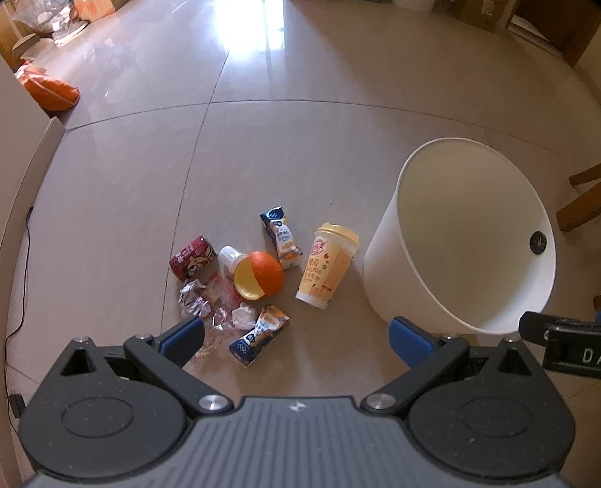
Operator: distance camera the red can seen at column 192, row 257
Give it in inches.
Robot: About 19.3 inches.
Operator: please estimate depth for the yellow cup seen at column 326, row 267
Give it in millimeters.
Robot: About 459 millimeters.
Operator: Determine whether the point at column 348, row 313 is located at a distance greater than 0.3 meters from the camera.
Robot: Yes.
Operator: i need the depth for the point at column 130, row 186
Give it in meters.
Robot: About 0.568 meters.
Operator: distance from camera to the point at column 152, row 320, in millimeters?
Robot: About 478 millimeters.
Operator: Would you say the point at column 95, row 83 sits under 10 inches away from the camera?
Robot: No.
